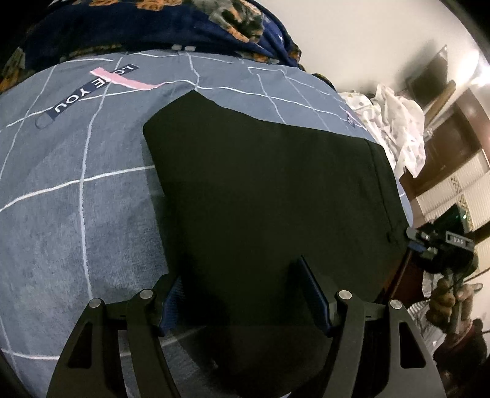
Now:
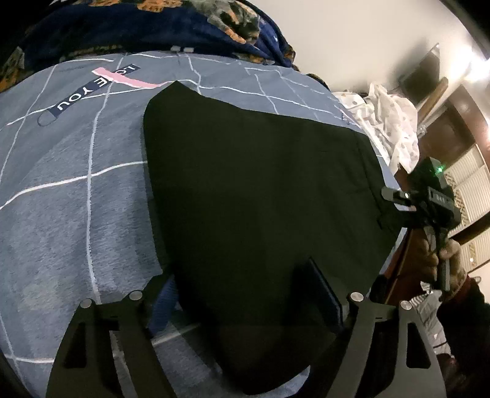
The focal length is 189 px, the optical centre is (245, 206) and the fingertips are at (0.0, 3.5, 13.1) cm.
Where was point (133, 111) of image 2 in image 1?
[128, 114]
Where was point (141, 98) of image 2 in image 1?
[137, 100]
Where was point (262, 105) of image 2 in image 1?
[264, 107]
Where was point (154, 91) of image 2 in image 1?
[151, 93]
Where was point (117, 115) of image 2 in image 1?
[113, 118]
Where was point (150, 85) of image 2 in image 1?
[147, 86]
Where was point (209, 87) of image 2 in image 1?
[207, 87]
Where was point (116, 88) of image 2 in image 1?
[113, 89]
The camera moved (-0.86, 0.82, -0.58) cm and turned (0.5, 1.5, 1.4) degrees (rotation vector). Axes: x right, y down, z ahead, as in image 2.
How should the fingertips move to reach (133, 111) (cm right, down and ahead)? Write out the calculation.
In image 1: (128, 114)
Lens distortion: too large to triangulate
Estimated depth ≈ 14.6 cm
Right of the camera ≈ -11.2 cm
Down from the camera ≈ -9.5 cm
From the fingertips = (right, down, depth) - fingertips = (-11.2, -9.5, 14.6) - (0.0, 3.5, 13.1) = (-11.2, -13.0, 1.5) cm
Would the fingertips close on that exact spot? no
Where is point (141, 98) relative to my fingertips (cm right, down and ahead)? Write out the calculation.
In image 1: (137, 100)
Lens distortion: too large to triangulate
Estimated depth ≈ 15.8 cm
Right of the camera ≈ -11.4 cm
Down from the camera ≈ -11.9 cm
From the fingertips = (right, down, depth) - fingertips = (-11.4, -11.9, 15.8) - (0.0, 3.5, 13.1) = (-11.4, -15.4, 2.7) cm
Would the fingertips close on that exact spot? no
